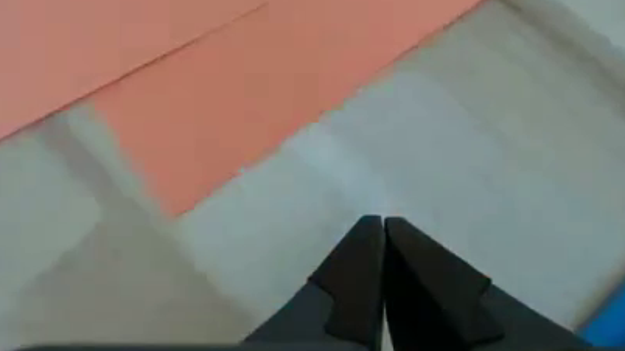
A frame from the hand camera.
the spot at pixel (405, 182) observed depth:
13.5 centimetres
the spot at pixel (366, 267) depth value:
7.9 centimetres
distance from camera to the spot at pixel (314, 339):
5.9 centimetres
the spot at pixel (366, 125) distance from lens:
14.0 centimetres
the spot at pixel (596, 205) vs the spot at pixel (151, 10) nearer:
the spot at pixel (596, 205)
